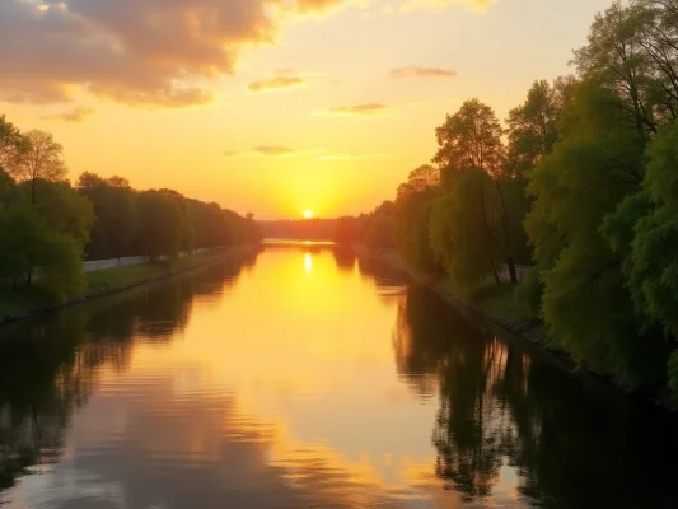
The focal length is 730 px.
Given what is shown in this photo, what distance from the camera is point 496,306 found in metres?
61.3

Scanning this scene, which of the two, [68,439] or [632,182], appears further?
[632,182]

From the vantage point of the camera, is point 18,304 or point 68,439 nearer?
point 68,439

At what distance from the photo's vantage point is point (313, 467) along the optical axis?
2266 centimetres

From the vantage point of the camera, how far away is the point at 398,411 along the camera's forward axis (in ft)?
99.0

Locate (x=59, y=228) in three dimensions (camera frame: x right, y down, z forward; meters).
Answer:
(-27.58, -2.57, 72.25)

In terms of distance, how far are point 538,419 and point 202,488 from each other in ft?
47.8

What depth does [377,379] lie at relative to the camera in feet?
120

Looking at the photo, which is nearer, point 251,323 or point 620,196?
point 620,196

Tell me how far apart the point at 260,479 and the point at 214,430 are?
5.71m

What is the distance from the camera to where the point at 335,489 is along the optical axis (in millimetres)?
20516

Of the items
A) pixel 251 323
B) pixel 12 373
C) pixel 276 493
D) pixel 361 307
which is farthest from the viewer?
pixel 361 307

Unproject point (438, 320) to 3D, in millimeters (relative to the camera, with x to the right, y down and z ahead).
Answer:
(8243, 5442, 60746)

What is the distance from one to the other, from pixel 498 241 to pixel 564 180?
101 feet

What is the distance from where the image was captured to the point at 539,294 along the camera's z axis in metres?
43.2

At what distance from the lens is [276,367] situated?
39890 mm

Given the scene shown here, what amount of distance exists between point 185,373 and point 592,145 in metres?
22.6

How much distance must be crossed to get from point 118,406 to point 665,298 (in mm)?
21393

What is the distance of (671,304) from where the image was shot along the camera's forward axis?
77.2 ft

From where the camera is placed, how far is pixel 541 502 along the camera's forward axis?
1973 centimetres

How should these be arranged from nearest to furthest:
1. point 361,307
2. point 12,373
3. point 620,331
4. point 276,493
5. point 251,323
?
point 276,493, point 620,331, point 12,373, point 251,323, point 361,307

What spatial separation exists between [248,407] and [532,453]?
11.9 m

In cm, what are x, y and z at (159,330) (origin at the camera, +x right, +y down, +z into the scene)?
(-1320, 557, 5393)
